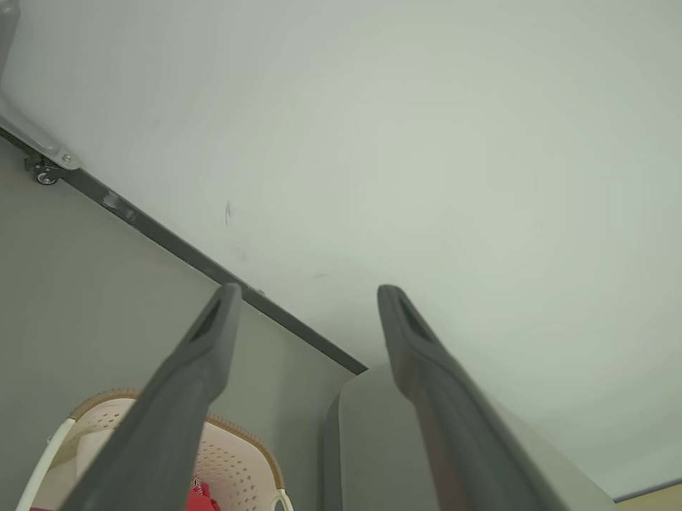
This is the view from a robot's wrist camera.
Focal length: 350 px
**Question:** Let me know the depth of point (169, 85).
**Answer:** It's 24.9 inches away.

**Question:** Work out how far point (0, 206) is from the camera's viewpoint.
**Answer:** 21.8 inches, roughly.

**Question:** Which would the camera see as farther away: point (361, 87) or point (252, 209)?
**Answer:** Point (252, 209) is further away.

**Question:** Point (626, 169) vs point (13, 195), which is nearer the lens?
**Answer:** Point (13, 195) is closer.

**Question:** In the actual world, point (626, 169) is how far from point (290, 436)?
**Answer:** Roughly 36.1 inches in a straight line.

**Question:** how far away is point (290, 436) from the camera in this shot
**Answer:** I'd say 29.7 inches.

